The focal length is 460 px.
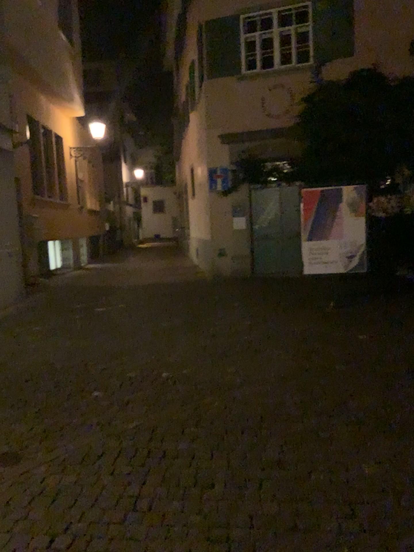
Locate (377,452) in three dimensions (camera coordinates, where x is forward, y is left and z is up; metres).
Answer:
(3.02, -1.12, -1.19)

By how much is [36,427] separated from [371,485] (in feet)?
7.52

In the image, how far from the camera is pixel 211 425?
3.40 m

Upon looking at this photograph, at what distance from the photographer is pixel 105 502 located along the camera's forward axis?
248 cm

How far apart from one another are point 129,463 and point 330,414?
1612 millimetres

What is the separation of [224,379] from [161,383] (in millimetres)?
587

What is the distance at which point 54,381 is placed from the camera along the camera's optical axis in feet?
13.9

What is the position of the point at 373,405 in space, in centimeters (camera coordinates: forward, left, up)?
(376, -135, -110)

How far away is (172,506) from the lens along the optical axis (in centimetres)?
244

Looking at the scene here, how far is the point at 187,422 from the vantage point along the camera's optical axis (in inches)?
135

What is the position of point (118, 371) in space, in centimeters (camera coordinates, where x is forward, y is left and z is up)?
(455, 86, -99)

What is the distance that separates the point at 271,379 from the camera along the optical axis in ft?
14.2

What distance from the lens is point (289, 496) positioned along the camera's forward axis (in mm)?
2553

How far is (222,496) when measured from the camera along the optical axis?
254 centimetres

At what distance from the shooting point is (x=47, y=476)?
2.73 m
